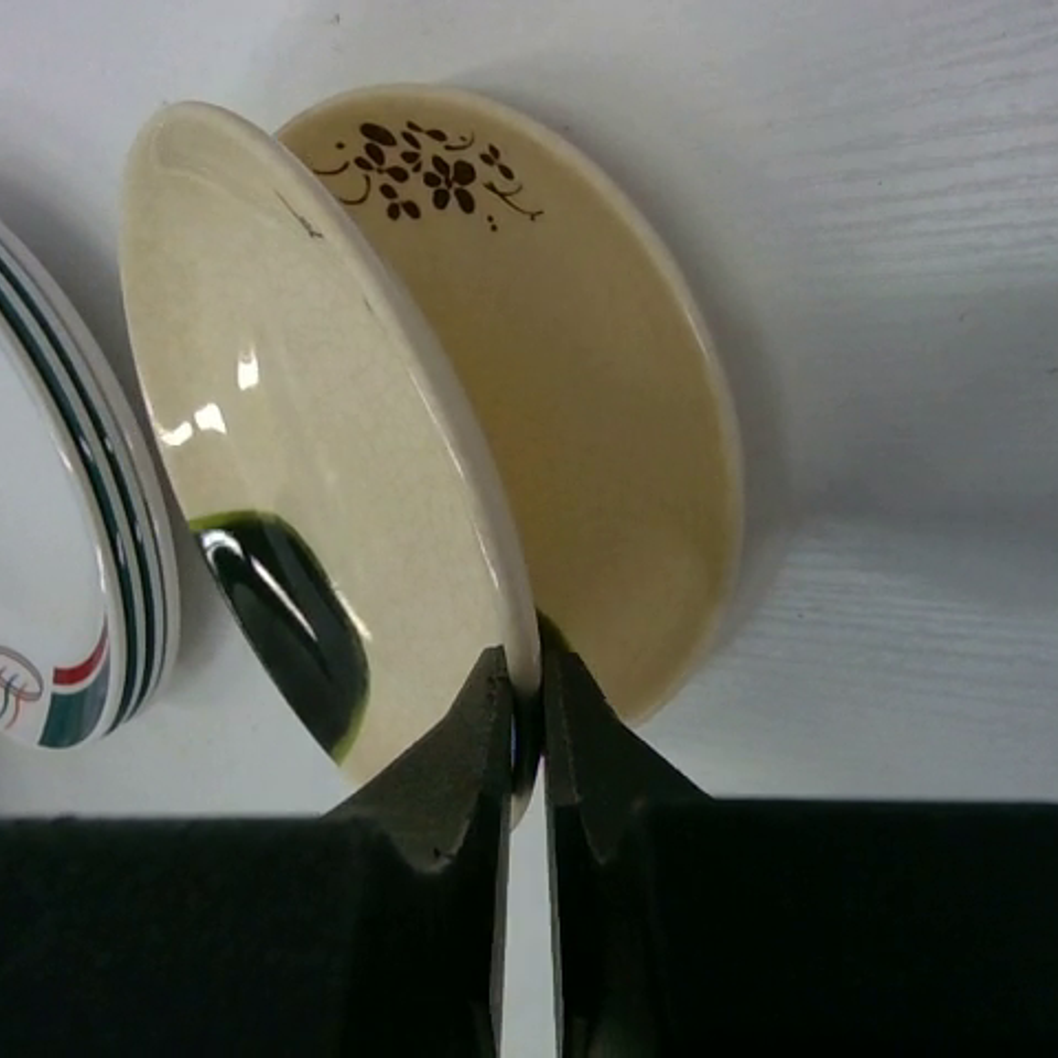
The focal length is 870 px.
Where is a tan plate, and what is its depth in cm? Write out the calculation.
Pixel: (556, 303)
Edges: (414, 87), (714, 629)
Size in pixels = √((714 - 414)² + (629 - 87)²) = 619 px
True size ≈ 12.1 cm
Depth = focal length × true size / size in pixels = 870 × 12.1 / 619 = 17.0 cm
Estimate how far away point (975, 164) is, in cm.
12.9
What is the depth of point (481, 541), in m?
0.12
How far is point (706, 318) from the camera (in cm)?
16.2
